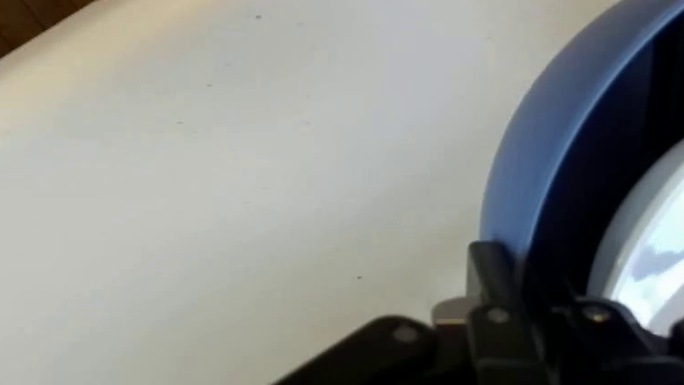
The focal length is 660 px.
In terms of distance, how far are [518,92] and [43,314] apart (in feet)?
0.864

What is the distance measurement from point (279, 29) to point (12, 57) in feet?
0.366

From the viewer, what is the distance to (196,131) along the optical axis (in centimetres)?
30.8

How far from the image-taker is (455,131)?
357 mm

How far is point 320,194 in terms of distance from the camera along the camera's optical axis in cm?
34.0

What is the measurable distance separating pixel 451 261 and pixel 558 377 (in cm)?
26.2

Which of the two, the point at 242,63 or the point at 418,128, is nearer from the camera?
the point at 242,63

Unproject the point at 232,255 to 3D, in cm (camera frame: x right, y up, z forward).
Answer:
(-5.4, -3.2, 33.3)

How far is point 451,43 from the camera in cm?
34.0

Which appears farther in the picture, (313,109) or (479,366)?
(313,109)

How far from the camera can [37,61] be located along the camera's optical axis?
0.282 m

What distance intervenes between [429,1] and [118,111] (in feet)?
0.509

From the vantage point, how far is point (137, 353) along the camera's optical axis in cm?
33.1

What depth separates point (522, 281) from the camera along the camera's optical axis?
0.144m

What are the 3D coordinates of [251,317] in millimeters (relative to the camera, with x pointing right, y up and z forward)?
(-47, -65, 347)

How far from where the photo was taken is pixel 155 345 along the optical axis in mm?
333

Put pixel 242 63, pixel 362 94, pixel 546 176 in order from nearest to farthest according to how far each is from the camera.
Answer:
pixel 546 176
pixel 242 63
pixel 362 94

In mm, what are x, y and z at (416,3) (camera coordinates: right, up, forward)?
(37, 93, 326)

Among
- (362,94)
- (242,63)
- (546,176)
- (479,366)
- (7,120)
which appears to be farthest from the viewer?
(362,94)

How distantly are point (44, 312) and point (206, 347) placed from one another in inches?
3.05

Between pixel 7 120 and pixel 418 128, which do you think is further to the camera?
pixel 418 128

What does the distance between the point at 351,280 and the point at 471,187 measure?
0.280 feet

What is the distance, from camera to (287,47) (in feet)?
1.018
